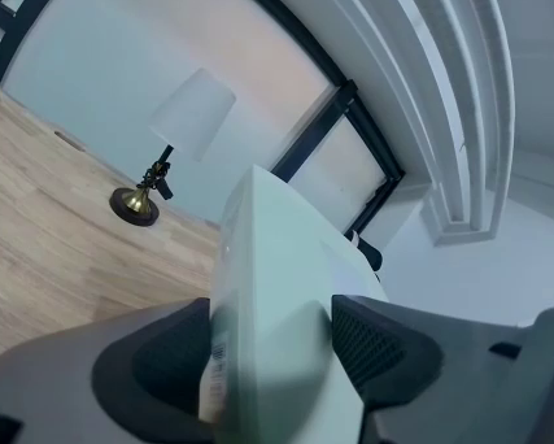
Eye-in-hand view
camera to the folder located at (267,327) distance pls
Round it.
It's about 8 centimetres away.
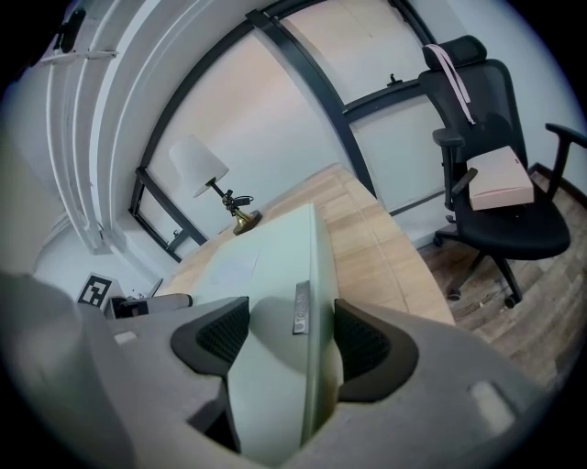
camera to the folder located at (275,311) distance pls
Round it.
It's about 9 centimetres away.
